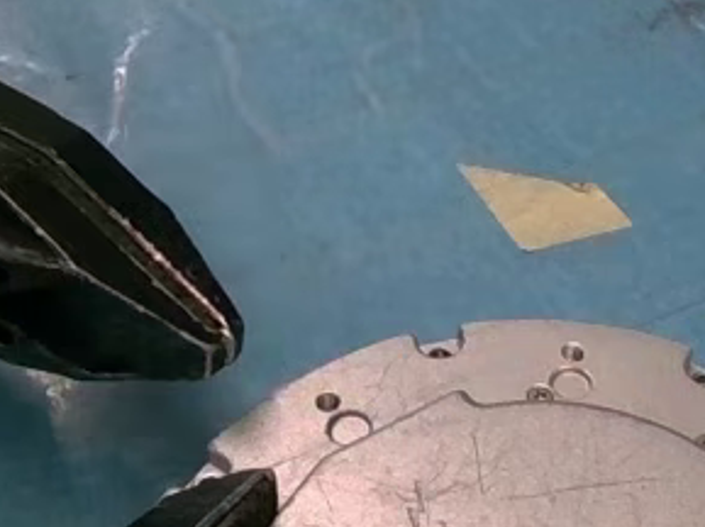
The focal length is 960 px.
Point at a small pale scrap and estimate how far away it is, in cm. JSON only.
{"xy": [547, 213], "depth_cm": 19.2}
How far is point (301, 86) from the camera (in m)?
0.21
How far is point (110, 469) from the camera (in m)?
0.15
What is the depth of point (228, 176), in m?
0.20
